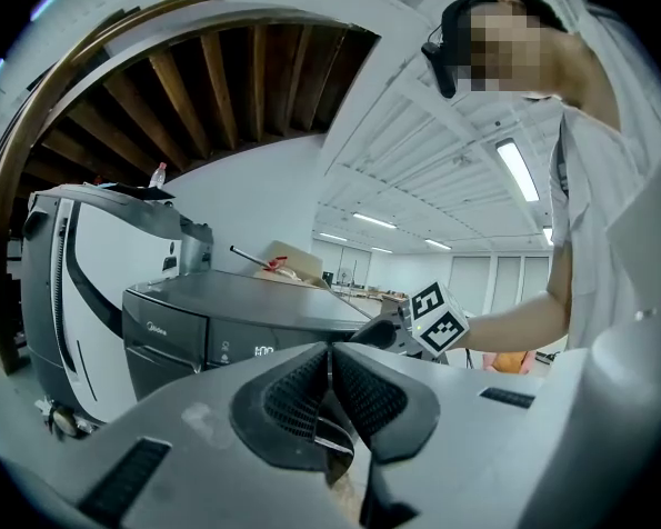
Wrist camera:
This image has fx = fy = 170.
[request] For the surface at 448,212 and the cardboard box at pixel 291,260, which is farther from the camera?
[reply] The surface at 448,212.
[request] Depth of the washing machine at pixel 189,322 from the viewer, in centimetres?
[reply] Approximately 22.6cm.
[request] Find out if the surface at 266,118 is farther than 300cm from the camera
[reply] No.
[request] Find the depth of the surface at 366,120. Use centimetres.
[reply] Approximately 147.8cm.
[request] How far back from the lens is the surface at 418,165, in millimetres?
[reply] Approximately 2008mm.
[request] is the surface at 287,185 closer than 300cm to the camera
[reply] Yes.
